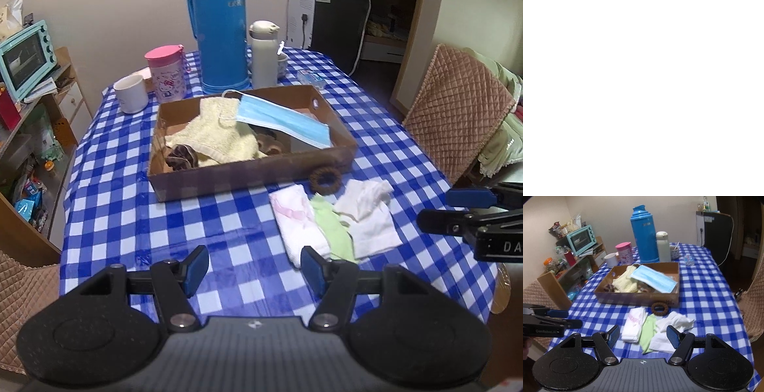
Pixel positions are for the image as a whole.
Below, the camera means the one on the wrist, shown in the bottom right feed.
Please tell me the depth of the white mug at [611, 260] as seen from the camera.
0.670 m
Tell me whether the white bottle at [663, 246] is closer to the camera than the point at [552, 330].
no
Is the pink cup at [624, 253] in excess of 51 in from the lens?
no
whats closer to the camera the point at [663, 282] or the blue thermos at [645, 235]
the point at [663, 282]
